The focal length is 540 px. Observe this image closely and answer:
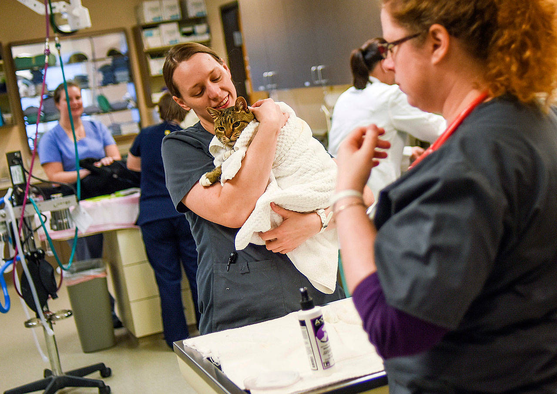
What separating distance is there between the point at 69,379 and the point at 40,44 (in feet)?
15.1

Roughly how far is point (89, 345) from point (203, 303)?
2759 millimetres

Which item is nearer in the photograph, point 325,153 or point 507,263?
point 507,263

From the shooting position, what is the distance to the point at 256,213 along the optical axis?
4.52 ft

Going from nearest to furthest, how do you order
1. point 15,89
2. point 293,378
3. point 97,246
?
point 293,378 → point 97,246 → point 15,89

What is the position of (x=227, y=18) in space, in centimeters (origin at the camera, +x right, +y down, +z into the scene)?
(-63, -220, 666)

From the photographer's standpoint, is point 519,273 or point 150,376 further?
point 150,376

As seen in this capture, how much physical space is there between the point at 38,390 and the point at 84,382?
0.97 ft

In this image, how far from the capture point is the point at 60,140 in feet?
13.6

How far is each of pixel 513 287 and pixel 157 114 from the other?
6351 millimetres

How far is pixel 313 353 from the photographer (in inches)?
43.7

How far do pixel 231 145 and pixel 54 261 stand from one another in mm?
4177

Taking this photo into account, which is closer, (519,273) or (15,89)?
(519,273)

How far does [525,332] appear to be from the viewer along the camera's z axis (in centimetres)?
71

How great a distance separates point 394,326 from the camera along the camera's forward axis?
2.22 ft

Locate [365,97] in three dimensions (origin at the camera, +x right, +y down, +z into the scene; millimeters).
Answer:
(510, -582, 3170)

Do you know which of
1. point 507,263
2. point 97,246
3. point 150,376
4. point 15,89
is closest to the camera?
point 507,263

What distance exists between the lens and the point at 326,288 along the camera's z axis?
1508 millimetres

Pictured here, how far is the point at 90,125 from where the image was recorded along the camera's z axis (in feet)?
14.9

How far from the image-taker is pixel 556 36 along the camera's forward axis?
30.3 inches

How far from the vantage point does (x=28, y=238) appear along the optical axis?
2883mm

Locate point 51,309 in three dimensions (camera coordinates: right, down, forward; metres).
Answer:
(-2.08, 1.03, 4.93)

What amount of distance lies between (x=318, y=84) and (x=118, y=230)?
197 centimetres
